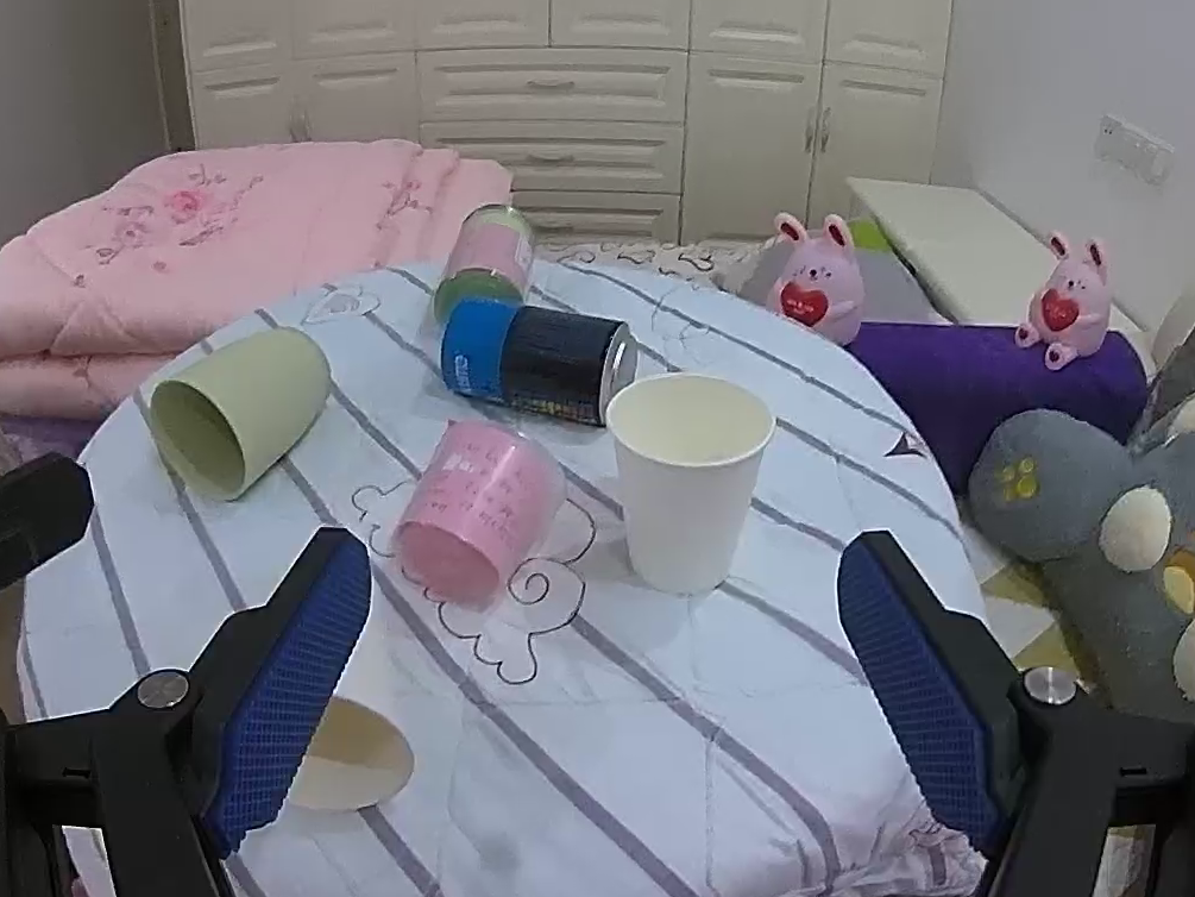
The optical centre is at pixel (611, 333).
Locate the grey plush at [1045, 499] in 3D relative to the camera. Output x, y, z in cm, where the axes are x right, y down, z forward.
[49.7, 16.6, 69.8]
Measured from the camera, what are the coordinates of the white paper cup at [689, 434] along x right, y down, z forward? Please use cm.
[4.2, 4.0, 34.6]
